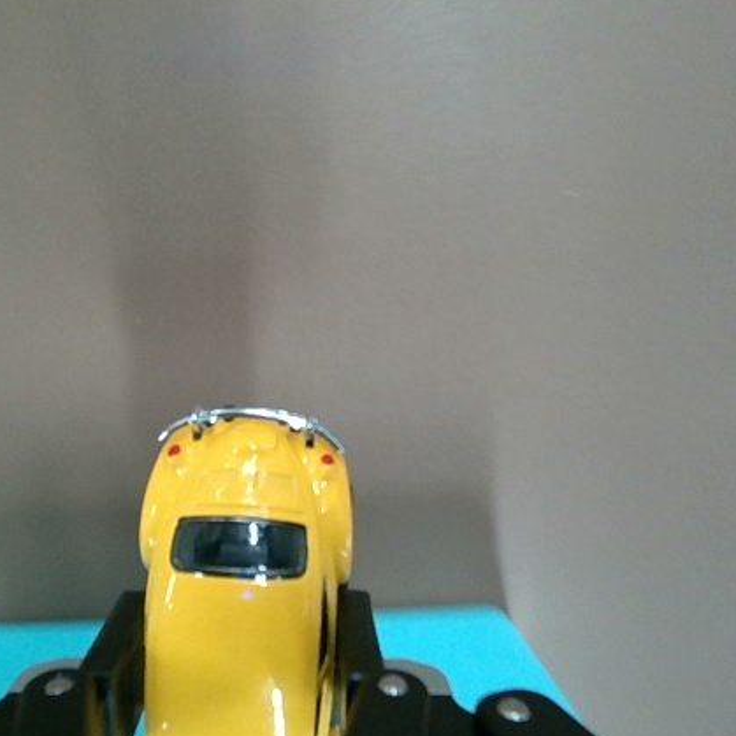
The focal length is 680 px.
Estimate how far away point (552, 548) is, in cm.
29.4
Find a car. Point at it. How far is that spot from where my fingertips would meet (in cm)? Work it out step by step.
Where the fingertips would meet: pixel (247, 631), depth ≈ 16.4 cm
Car: pixel (246, 520), depth ≈ 13.3 cm
Forward = object depth − fingertip depth = 13.3 − 16.4 = -3.1 cm
Right of the fingertips ≈ 0.2 cm
Down from the fingertips ≈ -3.3 cm
Distance = √(forward² + right² + down²) = √((-3.1)² + 0.2² + (-3.3)²) = 4.5 cm
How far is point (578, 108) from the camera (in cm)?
25.7
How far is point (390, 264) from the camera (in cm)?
27.1
